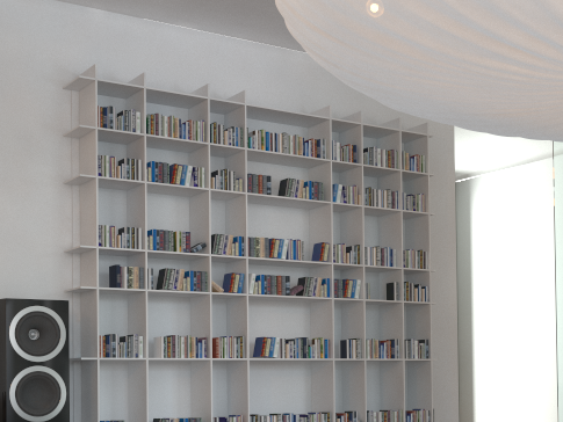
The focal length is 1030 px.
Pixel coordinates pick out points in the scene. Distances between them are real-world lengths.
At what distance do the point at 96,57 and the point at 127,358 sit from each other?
4.90 feet

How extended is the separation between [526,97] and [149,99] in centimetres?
365

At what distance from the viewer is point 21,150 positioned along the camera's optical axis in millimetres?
5012

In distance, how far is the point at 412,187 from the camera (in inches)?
239

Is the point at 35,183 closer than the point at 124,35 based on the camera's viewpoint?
Yes

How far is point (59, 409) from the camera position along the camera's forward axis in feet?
15.0

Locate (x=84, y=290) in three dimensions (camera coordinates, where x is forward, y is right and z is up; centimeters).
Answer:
(491, -92, -38)

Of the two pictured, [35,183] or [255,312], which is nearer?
[35,183]

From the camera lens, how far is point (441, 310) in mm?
6146

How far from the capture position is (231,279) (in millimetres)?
5224

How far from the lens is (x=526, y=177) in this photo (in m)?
8.49

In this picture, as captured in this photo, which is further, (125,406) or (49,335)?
(125,406)

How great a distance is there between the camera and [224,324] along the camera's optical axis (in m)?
5.40

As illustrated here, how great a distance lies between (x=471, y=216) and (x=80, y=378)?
4.93 metres

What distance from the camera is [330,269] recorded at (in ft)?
18.1

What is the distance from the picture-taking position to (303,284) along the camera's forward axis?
5458 mm

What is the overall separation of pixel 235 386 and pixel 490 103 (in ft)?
11.8

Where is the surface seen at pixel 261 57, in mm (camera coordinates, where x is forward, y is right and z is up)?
(5757, -97, 817)

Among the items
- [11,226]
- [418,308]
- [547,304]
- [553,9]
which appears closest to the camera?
[553,9]

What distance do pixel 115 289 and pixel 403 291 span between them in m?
1.68

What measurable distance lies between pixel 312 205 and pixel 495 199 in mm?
3569

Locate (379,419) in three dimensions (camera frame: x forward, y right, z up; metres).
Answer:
(5.55, 0.53, -1.14)

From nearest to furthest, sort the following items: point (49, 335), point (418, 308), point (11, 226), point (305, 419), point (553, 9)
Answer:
point (553, 9) < point (49, 335) < point (11, 226) < point (305, 419) < point (418, 308)
